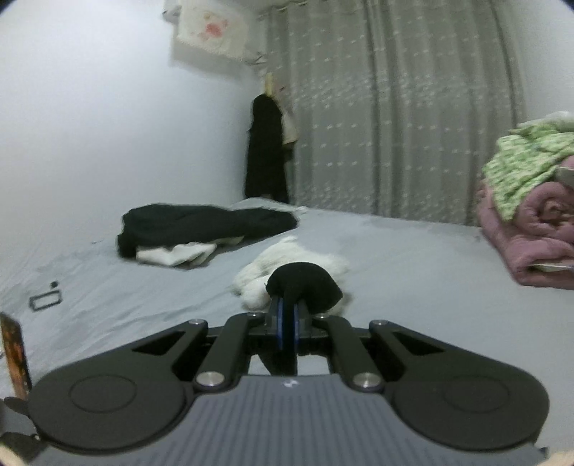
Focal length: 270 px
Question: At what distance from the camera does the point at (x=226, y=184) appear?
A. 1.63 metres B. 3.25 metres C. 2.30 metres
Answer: C.

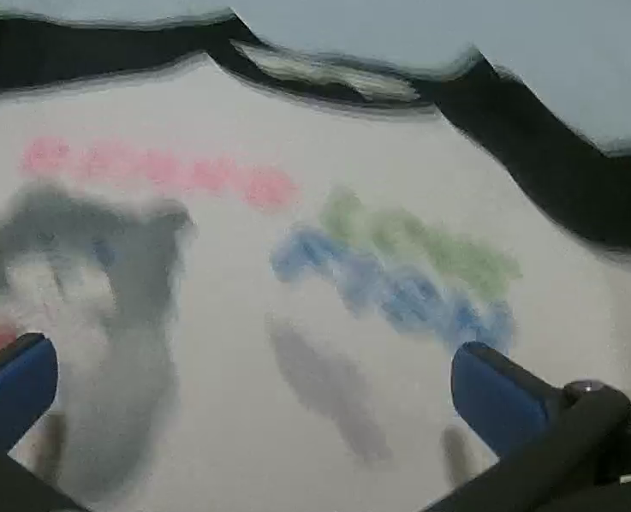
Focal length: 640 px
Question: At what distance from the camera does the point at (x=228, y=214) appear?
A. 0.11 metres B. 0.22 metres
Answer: B.

